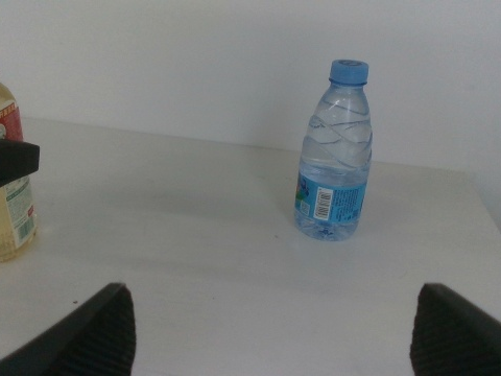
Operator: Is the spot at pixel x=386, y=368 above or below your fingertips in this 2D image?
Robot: Below.
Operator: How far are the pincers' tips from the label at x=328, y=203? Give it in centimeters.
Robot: Around 33.0 centimetres.
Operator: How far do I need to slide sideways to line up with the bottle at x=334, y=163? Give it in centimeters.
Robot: 6.7 centimetres to the right.
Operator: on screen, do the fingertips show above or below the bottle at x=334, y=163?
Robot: Below.
